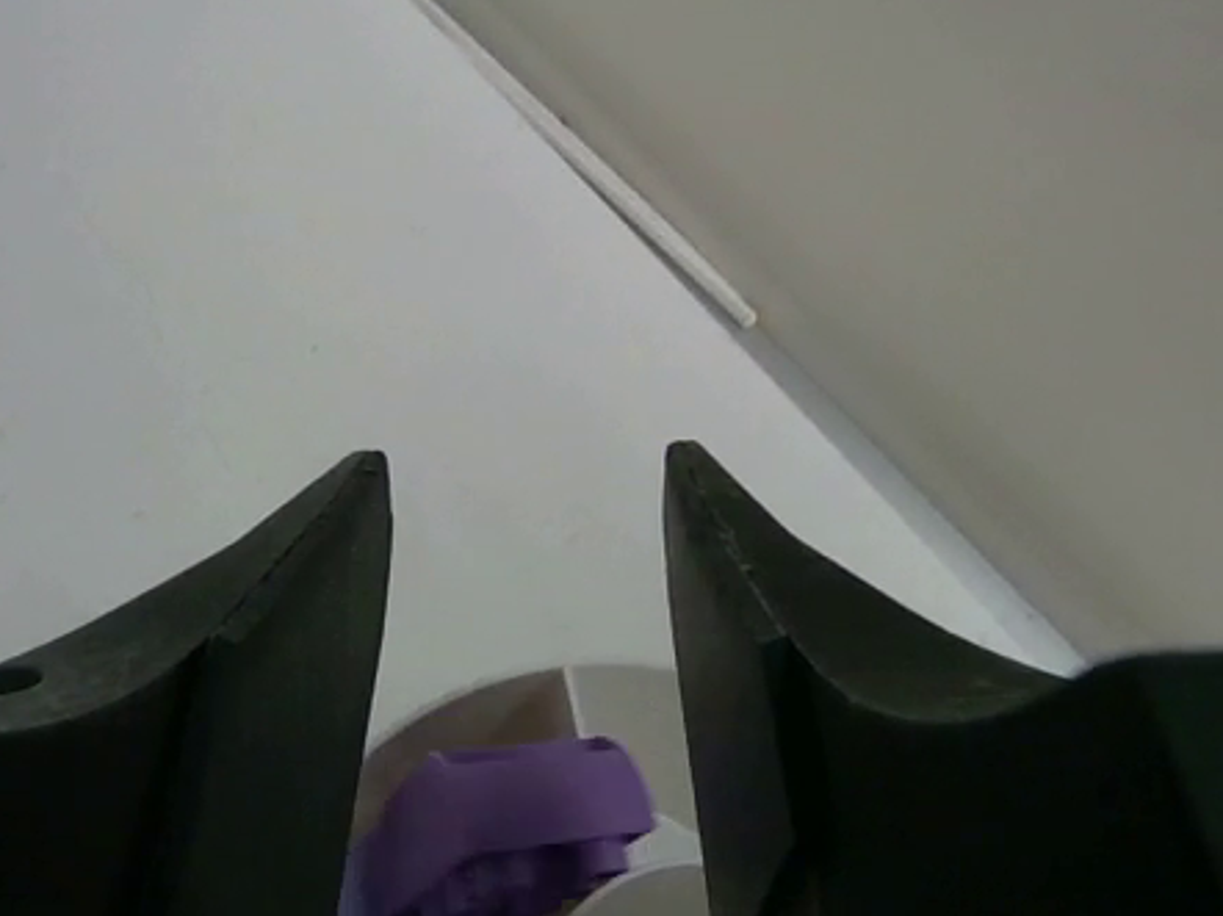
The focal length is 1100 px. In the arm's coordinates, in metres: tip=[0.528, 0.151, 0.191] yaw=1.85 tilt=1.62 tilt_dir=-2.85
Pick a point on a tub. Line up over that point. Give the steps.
Tub: at (466, 723)
Going straight down, the gripper lands at: (344, 856)
Error right in the picture ≈ 0.006 m
Error up in the picture ≈ -0.008 m (as if seen from straight overhead; perspective puts the point's pixel above the landing spot)
Picture right, in the arm's axes = (cos(yaw), sin(yaw)) = (cos(1.85), sin(1.85)) = (-0.276, 0.961)
Picture up, in the arm's axes = (-sin(yaw), cos(yaw)) = (-0.961, -0.276)
Move = error right × picture right + error up × picture up = 0.006 × (-0.276, 0.961) + (-0.008) × (-0.961, -0.276) = (0.006, 0.008) m
Target = tip + move = (0.528, 0.151) + (0.006, 0.008) = (0.534, 0.159) m
Length of the move = √(0.006² + 0.008²) = 0.010 m
Lined up to begin with (within 0.02 m)? 0.010 < 0.02, so yes
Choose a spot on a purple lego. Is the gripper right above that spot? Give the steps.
Purple lego: at (510, 837)
Going straight down, the gripper lands at: (344, 856)
Error right in the picture ≈ 0.011 m
Error up in the picture ≈ -0.030 m
Picture right, in the arm's axes = (cos(yaw), sin(yaw)) = (cos(1.85), sin(1.85)) = (-0.276, 0.961)
Picture up, in the arm's axes = (-sin(yaw), cos(yaw)) = (-0.961, -0.276)
Move = error right × picture right + error up × picture up = 0.011 × (-0.276, 0.961) + (-0.030) × (-0.961, -0.276) = (0.026, 0.019) m
Target = tip + move = (0.528, 0.151) + (0.026, 0.019) = (0.554, 0.170) m
Length of the move = √(0.026² + 0.019²) = 0.032 m
Lined up (within 0.02 m)? 0.032 ≥ 0.02, so no
